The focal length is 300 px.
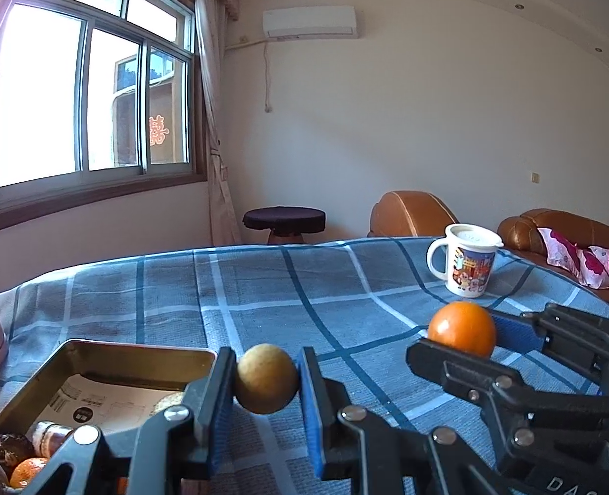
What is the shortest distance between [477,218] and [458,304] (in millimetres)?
2741

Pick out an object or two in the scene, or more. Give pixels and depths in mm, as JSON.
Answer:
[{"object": "white printed mug", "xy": [467, 260], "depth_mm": 413}, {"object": "small round tan fruit", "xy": [266, 378], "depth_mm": 97}, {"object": "stool", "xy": [283, 219], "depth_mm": 2064}, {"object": "open metal tin", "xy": [137, 355], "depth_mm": 208}]

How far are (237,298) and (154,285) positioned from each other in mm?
110

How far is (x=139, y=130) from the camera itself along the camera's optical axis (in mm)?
1546

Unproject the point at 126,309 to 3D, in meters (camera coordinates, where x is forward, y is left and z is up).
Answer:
(0.312, 0.214, -0.071)

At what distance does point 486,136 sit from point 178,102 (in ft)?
8.445

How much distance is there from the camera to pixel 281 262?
425 millimetres

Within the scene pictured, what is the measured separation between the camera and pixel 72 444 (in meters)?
0.047

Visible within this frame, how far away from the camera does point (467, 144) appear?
224.9 cm

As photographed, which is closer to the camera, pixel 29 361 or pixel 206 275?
pixel 29 361

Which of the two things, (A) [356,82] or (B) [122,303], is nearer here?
(B) [122,303]

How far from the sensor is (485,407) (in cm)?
8.5

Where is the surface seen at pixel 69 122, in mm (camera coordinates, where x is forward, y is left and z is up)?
(1009, 1070, 636)

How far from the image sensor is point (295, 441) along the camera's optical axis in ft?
0.586

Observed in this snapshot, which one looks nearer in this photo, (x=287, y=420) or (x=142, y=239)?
(x=287, y=420)

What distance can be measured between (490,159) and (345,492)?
284.6 centimetres

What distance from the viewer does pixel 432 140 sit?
90.19 inches

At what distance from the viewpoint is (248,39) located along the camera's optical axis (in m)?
2.215
